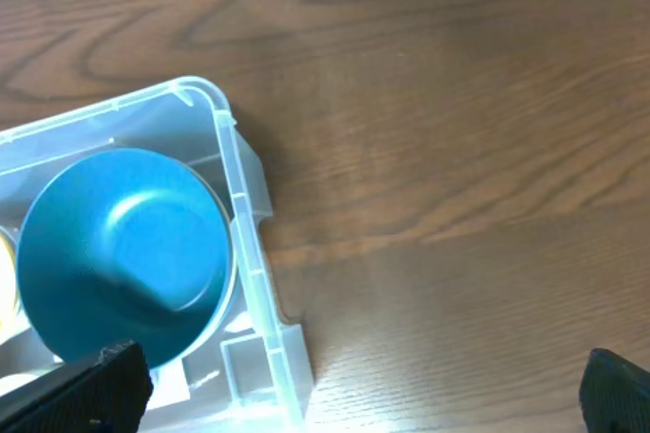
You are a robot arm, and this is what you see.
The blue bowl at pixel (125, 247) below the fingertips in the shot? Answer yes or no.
No.
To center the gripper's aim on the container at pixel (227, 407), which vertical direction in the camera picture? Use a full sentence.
For the jaws to point directly at the container at pixel (227, 407), the camera frame direction is down.
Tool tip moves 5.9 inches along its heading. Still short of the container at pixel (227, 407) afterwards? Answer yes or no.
Yes.
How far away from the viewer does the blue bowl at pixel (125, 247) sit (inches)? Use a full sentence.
The camera's distance to the blue bowl at pixel (125, 247) comes out to 15.6 inches.
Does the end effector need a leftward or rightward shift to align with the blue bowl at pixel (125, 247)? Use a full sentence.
To center on the blue bowl at pixel (125, 247), the arm must translate left.
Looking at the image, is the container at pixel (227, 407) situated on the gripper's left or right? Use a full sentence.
To grasp the container at pixel (227, 407), the jaws have to slide left.
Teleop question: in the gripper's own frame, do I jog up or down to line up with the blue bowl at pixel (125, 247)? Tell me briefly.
Move down.
